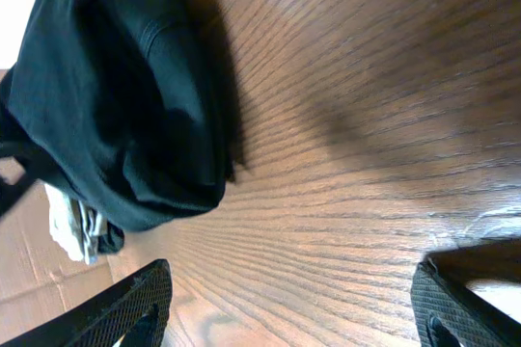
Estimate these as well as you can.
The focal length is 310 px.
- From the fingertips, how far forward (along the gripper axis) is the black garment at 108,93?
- The black garment at 108,93 is 80 millimeters ahead.
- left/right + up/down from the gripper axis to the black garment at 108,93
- It's 90 millimeters left and 44 millimeters up in the gripper's frame.
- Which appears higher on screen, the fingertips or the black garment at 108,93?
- The black garment at 108,93 is higher in the picture.
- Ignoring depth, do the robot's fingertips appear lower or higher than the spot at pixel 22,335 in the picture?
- In the picture, the robot's fingertips appear higher than the spot at pixel 22,335.
